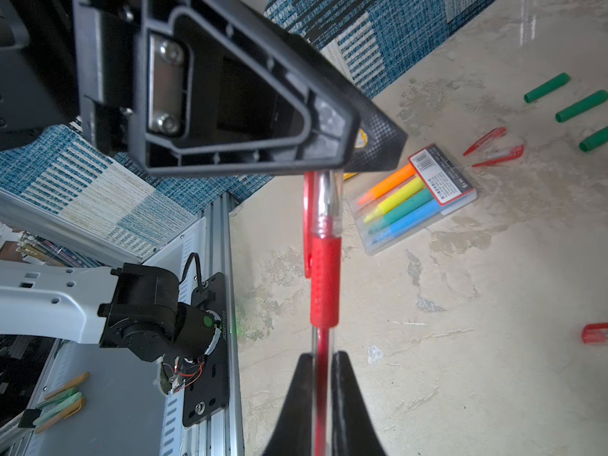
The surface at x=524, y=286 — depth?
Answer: about 214 mm
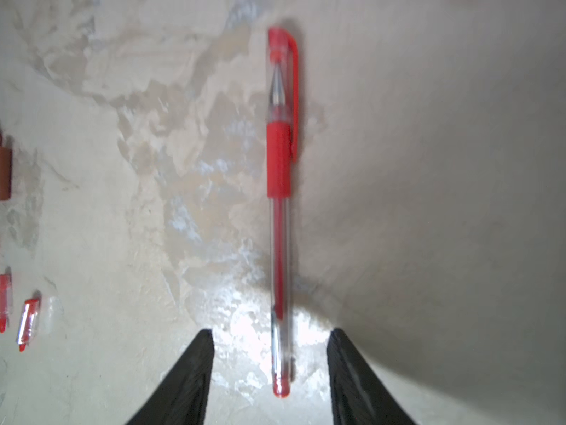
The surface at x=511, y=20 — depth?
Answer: about 82 mm
